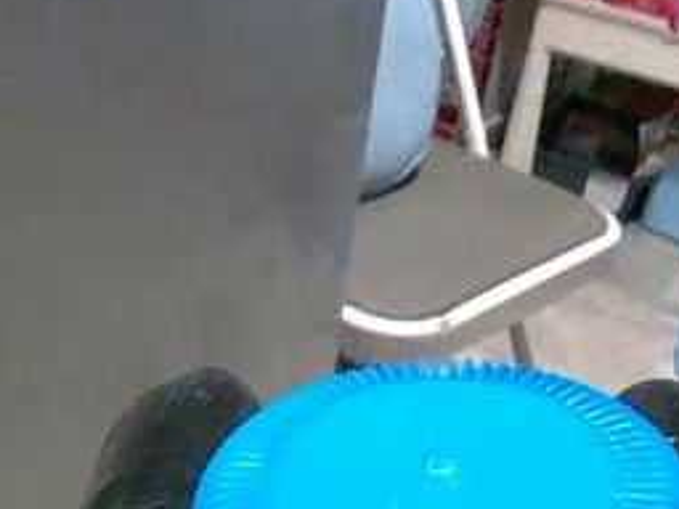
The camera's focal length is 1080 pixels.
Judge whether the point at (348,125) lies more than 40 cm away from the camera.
yes
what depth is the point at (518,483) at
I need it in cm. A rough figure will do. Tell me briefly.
About 7 cm.
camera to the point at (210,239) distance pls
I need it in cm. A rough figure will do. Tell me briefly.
52 cm from the camera.
